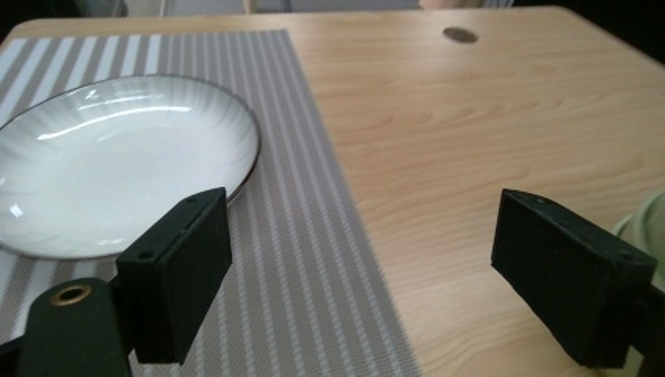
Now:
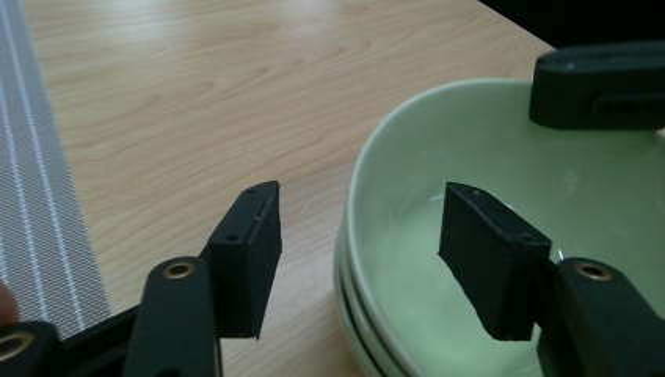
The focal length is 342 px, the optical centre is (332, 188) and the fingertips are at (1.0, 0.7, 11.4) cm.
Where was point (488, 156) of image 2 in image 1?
out of view
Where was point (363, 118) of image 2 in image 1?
[561, 165]
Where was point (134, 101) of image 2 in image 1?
[375, 118]
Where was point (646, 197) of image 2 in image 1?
out of view
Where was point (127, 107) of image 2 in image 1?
[371, 122]
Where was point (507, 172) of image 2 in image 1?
out of view
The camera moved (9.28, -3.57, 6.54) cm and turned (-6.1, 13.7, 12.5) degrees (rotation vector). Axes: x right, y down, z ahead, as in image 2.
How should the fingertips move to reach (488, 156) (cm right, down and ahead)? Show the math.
Match in image 1: out of view, so can't triangulate
Depth ≈ 14.2 cm
Right of the camera = (x − centre x) × depth / focal length = (488 − 332) × 14.2 / 342 = 6.5 cm
Down from the camera = (y − centre y) × depth / focal length = (156 − 188) × 14.2 / 342 = -1.3 cm
From the fingertips = (right, down, depth) − fingertips = (6.5, -1.3, 14.2) − (1.0, 0.7, 11.4) = (5.5, -2.0, 2.8) cm
Would closing now pinch that exact spot? no
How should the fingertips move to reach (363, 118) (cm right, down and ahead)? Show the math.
Match in image 1: (561, 165)
Lens distortion: small
With the camera's turn undone = (561, 165) rotated by (6.1, -13.7, -12.5) degrees = (448, 97)
Shift in x = 448 − 363 = 85 px
Pixels from centre = 448 − 332 = 116 px
Depth = (focal length × move right − pixels from centre × move ahead) / shift = (342 × 9.28 − 116 × 6.54) / 85 = (3173.76 − 758.64) / 85 = 2415.12 / 85 = 28.4 cm
Right of the camera = (x − centre x) × depth / focal length = (363 − 332) × 28.4 / 342 = 2.6 cm
Down from the camera = (y − centre y) × depth / focal length = (118 − 188) × 28.4 / 342 = -5.8 cm
From the fingertips = (right, down, depth) − fingertips = (2.6, -5.8, 28.4) − (1.0, 0.7, 11.4) = (1.6, -6.5, 17.0) cm
Would closing now pinch that exact spot? no
